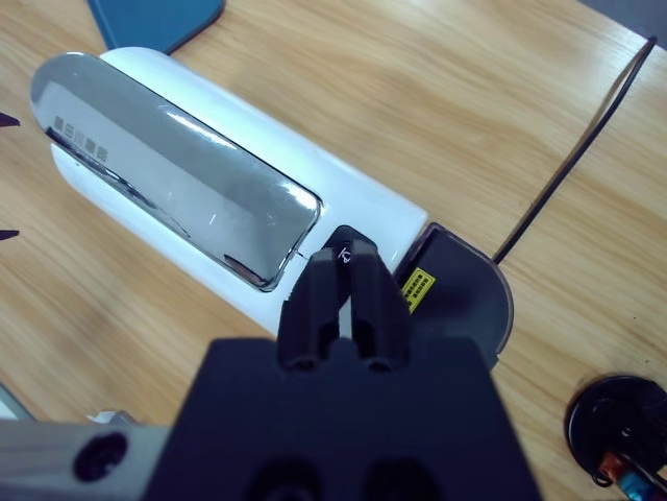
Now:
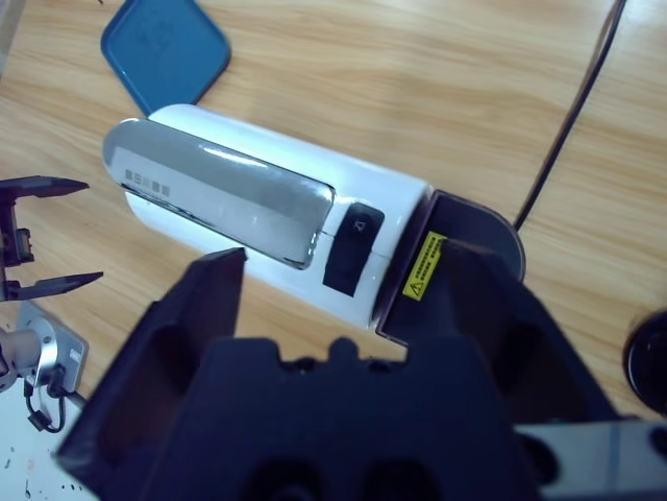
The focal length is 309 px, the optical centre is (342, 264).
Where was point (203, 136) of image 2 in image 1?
[167, 95]
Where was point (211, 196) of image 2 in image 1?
[161, 174]
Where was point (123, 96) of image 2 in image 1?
[89, 25]
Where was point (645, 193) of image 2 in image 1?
[618, 257]
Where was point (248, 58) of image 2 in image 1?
[243, 17]
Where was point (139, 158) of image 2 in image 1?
[75, 103]
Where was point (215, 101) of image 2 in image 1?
[195, 55]
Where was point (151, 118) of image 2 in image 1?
[103, 57]
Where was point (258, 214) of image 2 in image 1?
[220, 211]
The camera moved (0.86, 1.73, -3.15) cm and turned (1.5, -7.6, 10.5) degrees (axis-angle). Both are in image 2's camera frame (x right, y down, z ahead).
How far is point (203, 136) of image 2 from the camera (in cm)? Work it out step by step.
Same point in image 1: (167, 95)
Lens distortion: small
Without the rotation = (167, 95) rotated by (-1.5, 7.6, -10.5) degrees = (195, 144)
Parallax in x = 195 - 203 = -8 px, too small to triangulate
Depth by eye ≈ 19.7 cm
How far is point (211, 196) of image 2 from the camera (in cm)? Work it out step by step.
Same point in image 1: (161, 174)
Lens distortion: small
Without the rotation = (161, 174) rotated by (-1.5, 7.6, -10.5) degrees = (202, 217)
Parallax in y = 217 - 196 = 21 px
Pixels from centre = 217 - 264 = -47 px
Depth = (focal length × move down - pixels from centre × move ahead) / parallax = (309 × 1.73 - (-47) × (-3.15)) / 21 = (534.57 - 148.05) / 21 = 386.52 / 21 = 18.4 cm
